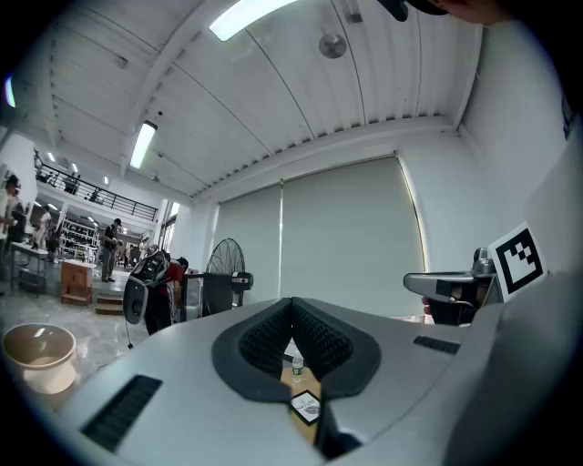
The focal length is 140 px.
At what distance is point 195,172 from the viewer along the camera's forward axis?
2676mm

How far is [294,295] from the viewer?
1.988m

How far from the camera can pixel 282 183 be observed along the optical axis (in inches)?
101.14

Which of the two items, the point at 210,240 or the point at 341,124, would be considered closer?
the point at 341,124

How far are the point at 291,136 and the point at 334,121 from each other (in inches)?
28.32

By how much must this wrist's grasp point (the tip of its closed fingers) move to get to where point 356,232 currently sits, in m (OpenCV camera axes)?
(0.858, -0.028, 1.704)

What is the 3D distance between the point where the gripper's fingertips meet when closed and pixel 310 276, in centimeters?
196.0

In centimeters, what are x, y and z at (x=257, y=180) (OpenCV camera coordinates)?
(-74.5, -103.4, 271.9)

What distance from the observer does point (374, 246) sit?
1.672m

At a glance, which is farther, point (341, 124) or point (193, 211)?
point (193, 211)

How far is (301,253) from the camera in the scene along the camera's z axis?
2099mm

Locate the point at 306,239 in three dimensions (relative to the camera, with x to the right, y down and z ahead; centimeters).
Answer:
(19.8, 13.9, 210.8)

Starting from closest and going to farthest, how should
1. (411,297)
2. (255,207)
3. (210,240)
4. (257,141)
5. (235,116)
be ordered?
(411,297) < (235,116) < (257,141) < (255,207) < (210,240)

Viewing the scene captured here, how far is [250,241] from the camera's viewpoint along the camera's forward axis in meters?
2.616

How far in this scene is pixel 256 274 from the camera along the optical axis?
2.402 meters

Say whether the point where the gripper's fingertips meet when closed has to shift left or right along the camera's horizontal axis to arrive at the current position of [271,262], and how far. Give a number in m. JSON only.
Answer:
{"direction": "left", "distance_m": 0.392}

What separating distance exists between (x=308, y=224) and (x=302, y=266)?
2.132 feet

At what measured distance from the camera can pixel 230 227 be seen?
3.003 m

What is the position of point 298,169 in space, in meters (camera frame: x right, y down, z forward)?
(0.083, -1.075, 2.324)

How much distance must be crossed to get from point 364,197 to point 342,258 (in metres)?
0.925

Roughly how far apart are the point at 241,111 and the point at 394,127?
2.255 metres

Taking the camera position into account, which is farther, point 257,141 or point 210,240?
point 210,240

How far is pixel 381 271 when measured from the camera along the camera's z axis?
156.7cm

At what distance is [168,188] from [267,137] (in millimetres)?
3225

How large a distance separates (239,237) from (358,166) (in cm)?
260.8

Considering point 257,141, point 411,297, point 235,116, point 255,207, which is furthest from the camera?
point 255,207

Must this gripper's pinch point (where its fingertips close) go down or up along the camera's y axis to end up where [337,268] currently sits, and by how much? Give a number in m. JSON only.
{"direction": "down", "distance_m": 0.471}
